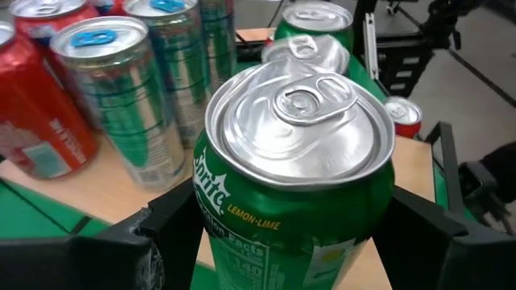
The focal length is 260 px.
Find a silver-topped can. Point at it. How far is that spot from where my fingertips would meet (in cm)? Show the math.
Where the fingertips would meet: pixel (284, 193), depth ≈ 11.0 cm
Silver-topped can: pixel (101, 47), depth ≈ 14.6 cm
Forward = object depth − fingertip depth = 14.6 − 11.0 = 3.6 cm
Right of the fingertips ≈ -10.0 cm
Down from the fingertips ≈ -7.6 cm
Distance = √(forward² + right² + down²) = √(3.6² + (-10.0)² + (-7.6)²) = 13.1 cm
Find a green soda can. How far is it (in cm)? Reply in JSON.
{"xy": [294, 171], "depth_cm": 6.4}
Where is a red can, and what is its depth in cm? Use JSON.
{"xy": [47, 139], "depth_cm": 20.5}
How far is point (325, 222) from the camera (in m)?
0.067
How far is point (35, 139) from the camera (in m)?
0.200
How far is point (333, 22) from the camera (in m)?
0.192
